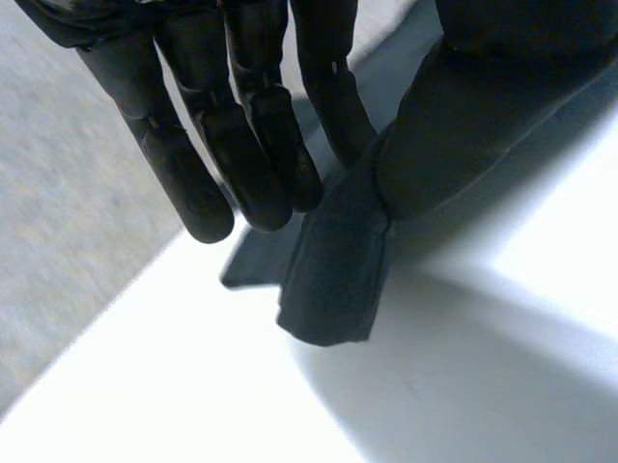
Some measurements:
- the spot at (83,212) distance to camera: 53.9 centimetres.
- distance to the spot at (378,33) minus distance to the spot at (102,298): 12.6 centimetres.
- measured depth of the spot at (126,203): 56.2 centimetres.
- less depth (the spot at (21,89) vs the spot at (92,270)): The spot at (21,89).
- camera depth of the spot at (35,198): 51.0 centimetres.
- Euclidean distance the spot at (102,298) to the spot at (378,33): 65.5 centimetres.
